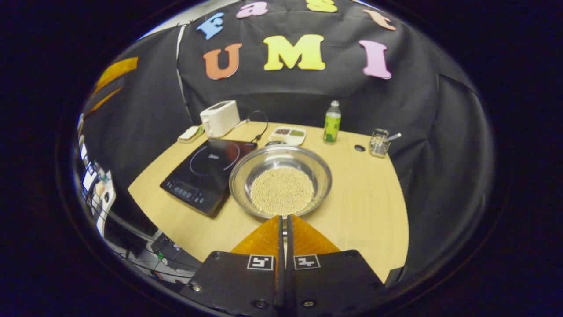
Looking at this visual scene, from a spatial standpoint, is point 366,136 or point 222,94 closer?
point 366,136

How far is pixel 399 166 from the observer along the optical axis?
0.775 m

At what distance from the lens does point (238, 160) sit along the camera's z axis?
1.494 feet

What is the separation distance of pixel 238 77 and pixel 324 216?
94.3cm

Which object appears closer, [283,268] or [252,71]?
[283,268]

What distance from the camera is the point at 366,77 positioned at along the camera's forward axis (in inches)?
20.92

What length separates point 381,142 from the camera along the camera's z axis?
18.73 inches

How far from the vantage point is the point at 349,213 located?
13.05 inches

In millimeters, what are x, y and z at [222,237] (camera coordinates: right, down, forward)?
(-151, 214, 285)

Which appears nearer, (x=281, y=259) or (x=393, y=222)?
(x=281, y=259)

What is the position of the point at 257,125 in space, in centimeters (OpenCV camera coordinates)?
(-14.9, -24.0, 78.0)

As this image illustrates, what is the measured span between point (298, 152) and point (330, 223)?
25.9cm

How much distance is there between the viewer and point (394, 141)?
0.693 metres

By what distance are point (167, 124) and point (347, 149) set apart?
1116 mm

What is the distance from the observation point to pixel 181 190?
0.333m

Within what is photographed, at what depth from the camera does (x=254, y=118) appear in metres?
0.901

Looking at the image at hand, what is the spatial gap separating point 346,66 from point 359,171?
2.049ft
